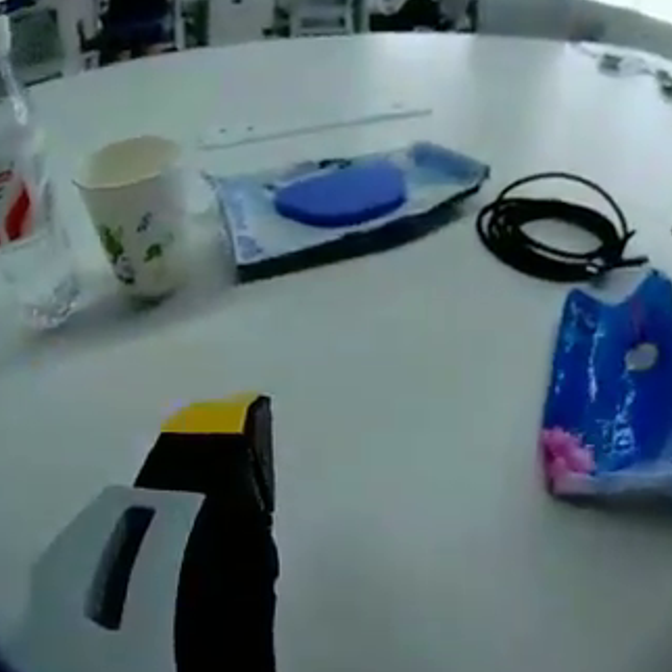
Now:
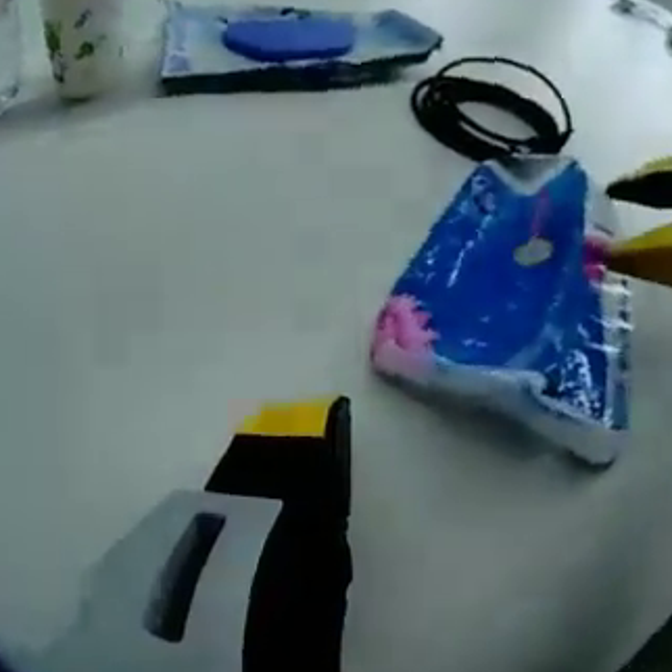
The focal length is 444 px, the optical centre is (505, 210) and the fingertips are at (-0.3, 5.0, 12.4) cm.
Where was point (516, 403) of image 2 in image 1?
out of view
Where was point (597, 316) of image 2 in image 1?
out of view
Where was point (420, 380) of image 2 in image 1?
[594, 494]
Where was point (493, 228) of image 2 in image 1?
[604, 345]
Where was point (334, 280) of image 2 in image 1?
[486, 431]
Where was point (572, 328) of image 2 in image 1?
out of view
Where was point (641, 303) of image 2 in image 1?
out of view
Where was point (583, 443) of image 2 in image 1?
out of view
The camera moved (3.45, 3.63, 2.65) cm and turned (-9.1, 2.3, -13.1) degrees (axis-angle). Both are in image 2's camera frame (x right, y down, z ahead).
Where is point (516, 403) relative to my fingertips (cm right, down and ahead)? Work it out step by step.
In image 1: out of view, so can't triangulate
Estimated depth ≈ 14.1 cm
Right of the camera ≈ 0.4 cm
Down from the camera ≈ 6.6 cm
Offset = (right, down, depth) - fingertips = (0.4, 6.6, 14.1) - (-0.3, 5.0, 12.4) = (0.7, 1.6, 1.7) cm
Between the fingers? no
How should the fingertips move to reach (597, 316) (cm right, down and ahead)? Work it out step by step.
In image 1: out of view, so can't triangulate
Estimated depth ≈ 20.1 cm
Right of the camera ≈ 4.3 cm
Down from the camera ≈ 4.9 cm
Offset = (right, down, depth) - fingertips = (4.3, 4.9, 20.1) - (-0.3, 5.0, 12.4) = (4.6, -0.1, 7.7) cm
Between the fingers? no
